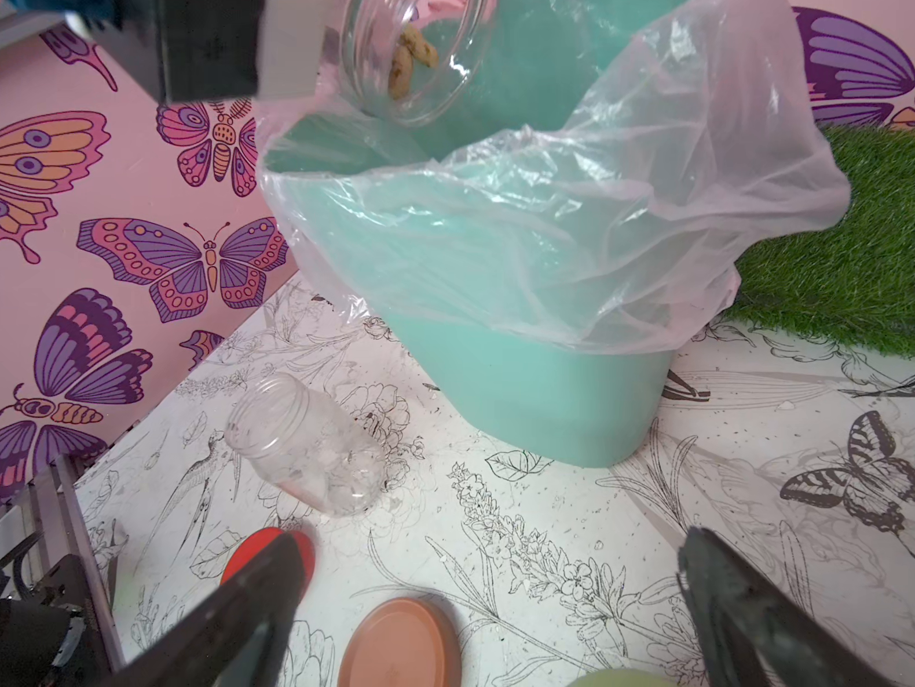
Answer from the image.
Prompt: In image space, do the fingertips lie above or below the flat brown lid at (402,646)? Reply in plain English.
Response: The fingertips appear above the flat brown lid at (402,646) in the photo.

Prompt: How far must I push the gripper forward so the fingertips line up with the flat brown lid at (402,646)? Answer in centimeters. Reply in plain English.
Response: It's 8.7cm.

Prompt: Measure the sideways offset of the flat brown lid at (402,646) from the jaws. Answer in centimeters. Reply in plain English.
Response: From here, 6.2cm left.

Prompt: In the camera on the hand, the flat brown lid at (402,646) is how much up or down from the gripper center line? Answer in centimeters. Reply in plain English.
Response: 21.0cm down in the tool frame.

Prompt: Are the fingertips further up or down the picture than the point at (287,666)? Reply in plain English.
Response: In the picture, the fingertips appear further up.

